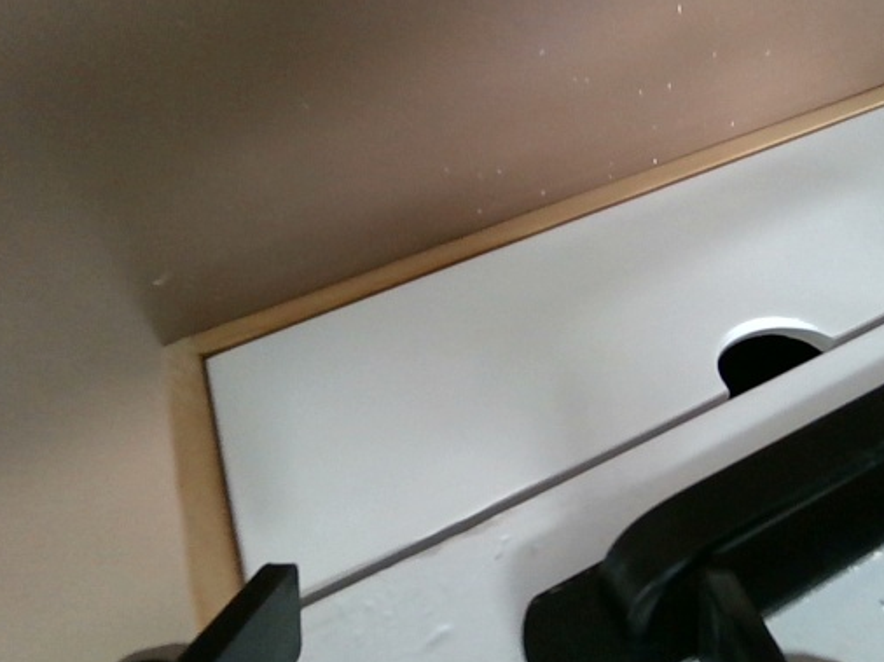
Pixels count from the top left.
1. How far in the gripper's pointing direction does the round notch @ (771,360) lie beyond the fingertips? Tell me briefly.
2.6 in along the approach axis.
2. am I lined up on the round notch @ (771,360) to within 1.9 in
Answer yes or no.
no
3. Q: fingertip offset to the handle @ (818,528) in gripper frame? Tell me briefly.
You'd move 3.0 in to the right, 0.5 in up and 0.1 in back.
